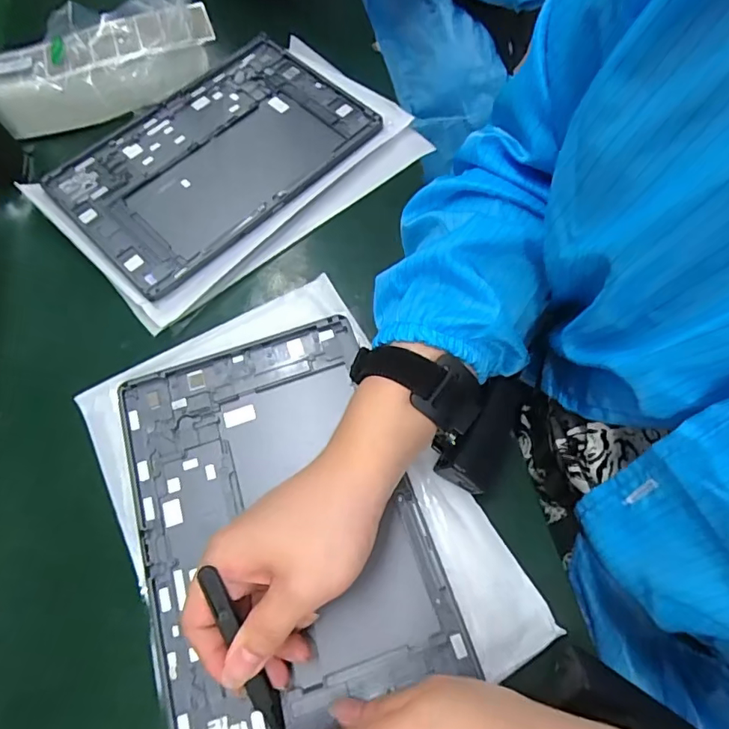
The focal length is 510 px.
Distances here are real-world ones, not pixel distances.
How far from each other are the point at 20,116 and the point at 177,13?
17.4 cm

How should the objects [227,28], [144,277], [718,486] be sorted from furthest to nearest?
1. [227,28]
2. [144,277]
3. [718,486]

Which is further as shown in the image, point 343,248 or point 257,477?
point 343,248

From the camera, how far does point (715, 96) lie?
0.535 ft

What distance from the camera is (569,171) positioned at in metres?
0.22

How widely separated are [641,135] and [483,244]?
0.10 meters

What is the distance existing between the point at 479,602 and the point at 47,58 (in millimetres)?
578

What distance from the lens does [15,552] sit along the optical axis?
1.075 feet

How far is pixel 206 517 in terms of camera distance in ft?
1.06

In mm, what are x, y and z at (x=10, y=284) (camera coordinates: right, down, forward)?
(-294, -67, 427)

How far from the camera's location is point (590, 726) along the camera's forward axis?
8.52 inches

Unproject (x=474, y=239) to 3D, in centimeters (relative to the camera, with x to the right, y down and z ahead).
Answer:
(6.0, -6.9, 28.1)

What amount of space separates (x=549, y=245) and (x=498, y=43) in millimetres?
677

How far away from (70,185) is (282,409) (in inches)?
11.25

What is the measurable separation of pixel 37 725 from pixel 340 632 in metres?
0.17

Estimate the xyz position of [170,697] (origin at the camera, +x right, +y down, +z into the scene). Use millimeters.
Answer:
(-107, 184, 283)

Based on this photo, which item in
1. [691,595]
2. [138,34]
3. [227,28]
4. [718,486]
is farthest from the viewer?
[227,28]

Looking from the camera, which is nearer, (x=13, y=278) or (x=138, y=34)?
(x=13, y=278)

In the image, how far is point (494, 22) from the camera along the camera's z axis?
730mm

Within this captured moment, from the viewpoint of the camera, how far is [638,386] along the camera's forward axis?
0.21 m

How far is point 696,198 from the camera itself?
0.18m

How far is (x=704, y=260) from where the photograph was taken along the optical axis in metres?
0.18

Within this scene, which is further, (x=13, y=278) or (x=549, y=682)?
(x=13, y=278)
